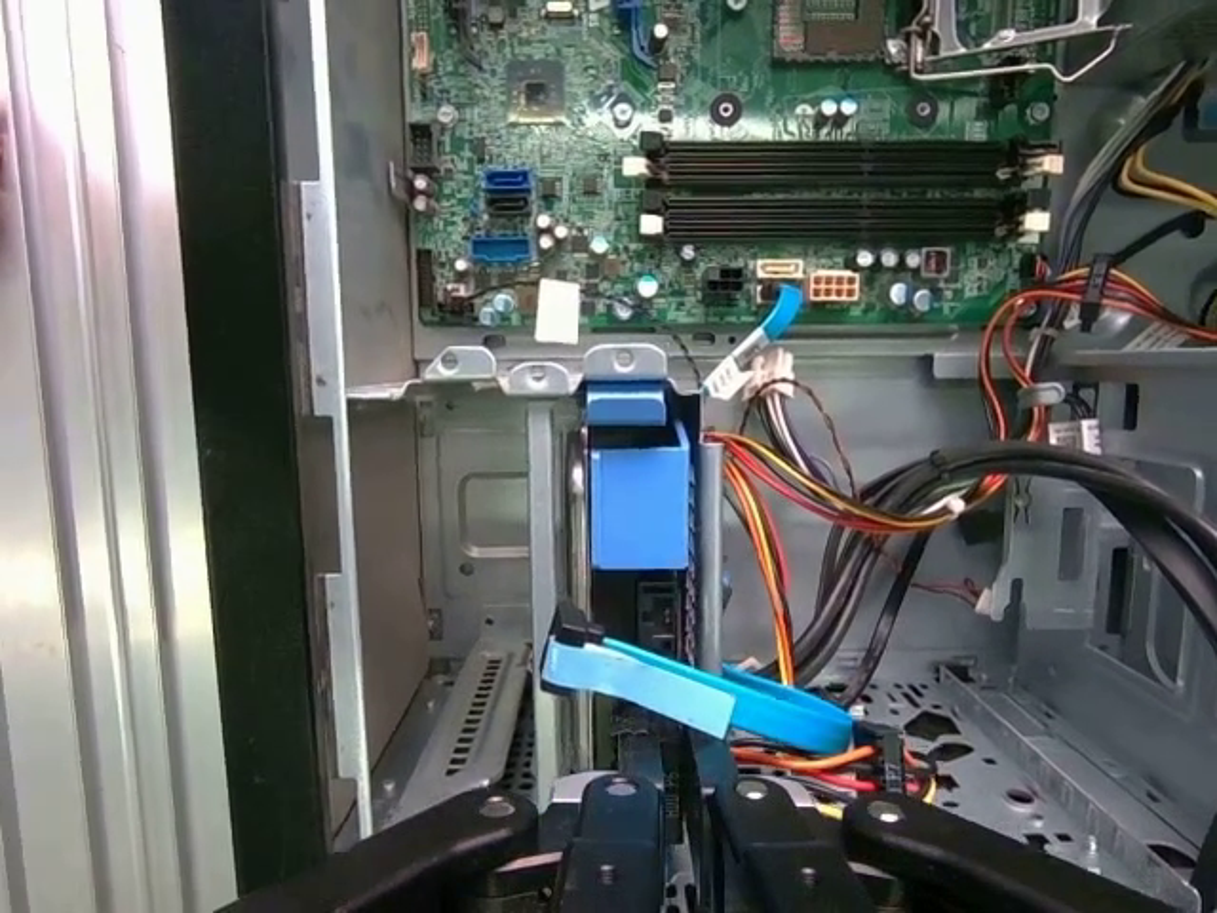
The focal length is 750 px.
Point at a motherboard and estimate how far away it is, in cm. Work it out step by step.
Pixel: (674, 160)
Opposite edges: (407, 165), (1050, 165)
Apparent size = 1050 - 407 = 643 px
Real size ≈ 24.2 cm
Depth = focal length * real size / apparent size = 750 * 24.2 / 643 = 28.2 cm
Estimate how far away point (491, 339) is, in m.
0.31
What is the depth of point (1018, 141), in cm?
28.3
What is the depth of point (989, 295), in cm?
30.3
